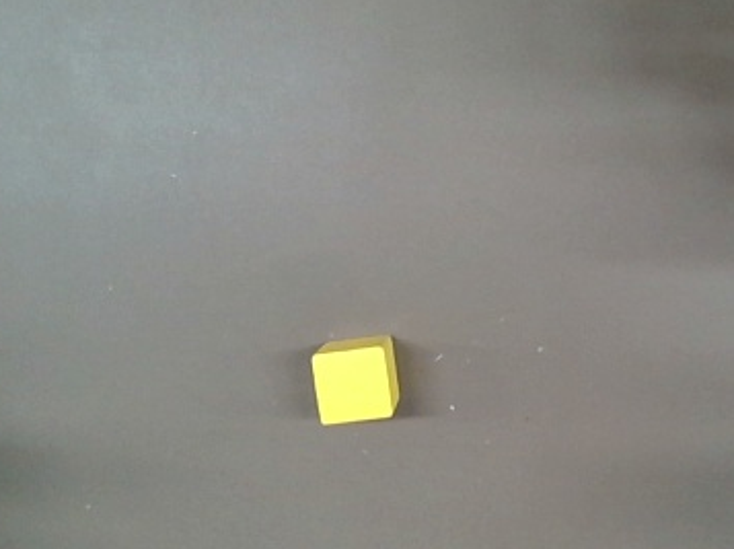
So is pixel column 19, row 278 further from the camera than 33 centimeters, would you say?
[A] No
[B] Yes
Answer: [B] Yes
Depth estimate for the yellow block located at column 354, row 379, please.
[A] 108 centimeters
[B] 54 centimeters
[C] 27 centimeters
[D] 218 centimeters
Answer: [B] 54 centimeters
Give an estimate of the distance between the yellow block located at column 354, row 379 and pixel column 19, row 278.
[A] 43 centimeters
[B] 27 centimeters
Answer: [B] 27 centimeters
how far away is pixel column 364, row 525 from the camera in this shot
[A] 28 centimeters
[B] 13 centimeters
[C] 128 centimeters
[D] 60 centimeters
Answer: [D] 60 centimeters
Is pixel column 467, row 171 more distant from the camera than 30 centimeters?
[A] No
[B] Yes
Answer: [B] Yes
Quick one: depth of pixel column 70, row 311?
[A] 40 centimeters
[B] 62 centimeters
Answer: [B] 62 centimeters
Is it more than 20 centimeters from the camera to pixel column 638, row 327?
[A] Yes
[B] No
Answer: [A] Yes
